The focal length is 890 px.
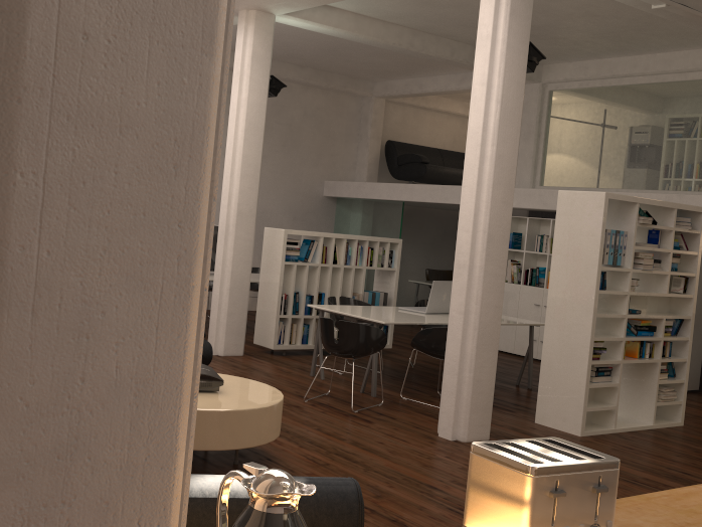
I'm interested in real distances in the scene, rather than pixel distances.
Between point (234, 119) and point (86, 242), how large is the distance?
11.5 meters

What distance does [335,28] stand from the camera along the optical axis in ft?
44.4

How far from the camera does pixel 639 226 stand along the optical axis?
418 inches

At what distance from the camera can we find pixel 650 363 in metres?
11.0

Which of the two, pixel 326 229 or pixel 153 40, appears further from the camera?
pixel 326 229

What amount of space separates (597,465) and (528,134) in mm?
14588

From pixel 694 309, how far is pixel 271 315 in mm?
5789

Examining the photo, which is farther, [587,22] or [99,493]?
[587,22]

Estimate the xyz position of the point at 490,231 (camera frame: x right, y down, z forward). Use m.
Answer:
(1.40, -0.32, 9.08)

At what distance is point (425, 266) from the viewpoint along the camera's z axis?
22330 millimetres

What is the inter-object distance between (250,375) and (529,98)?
8347 mm

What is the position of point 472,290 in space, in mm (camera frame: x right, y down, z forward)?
(1220, 267, 9134)

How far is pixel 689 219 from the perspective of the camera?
1106 centimetres

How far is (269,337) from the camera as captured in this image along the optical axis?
13343 mm

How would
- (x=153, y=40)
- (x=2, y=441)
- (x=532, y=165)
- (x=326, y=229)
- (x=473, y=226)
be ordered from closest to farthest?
(x=2, y=441), (x=153, y=40), (x=473, y=226), (x=532, y=165), (x=326, y=229)

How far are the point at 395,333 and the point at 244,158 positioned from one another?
6.30 metres

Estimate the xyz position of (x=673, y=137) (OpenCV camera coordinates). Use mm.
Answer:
(5205, -2050, 14740)

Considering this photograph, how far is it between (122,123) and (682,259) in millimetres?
10903

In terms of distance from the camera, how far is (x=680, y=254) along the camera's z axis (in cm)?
1112

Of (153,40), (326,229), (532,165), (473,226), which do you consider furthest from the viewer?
(326,229)

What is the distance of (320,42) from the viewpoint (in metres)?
16.2

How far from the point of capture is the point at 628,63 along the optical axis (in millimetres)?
15235

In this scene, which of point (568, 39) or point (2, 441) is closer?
point (2, 441)
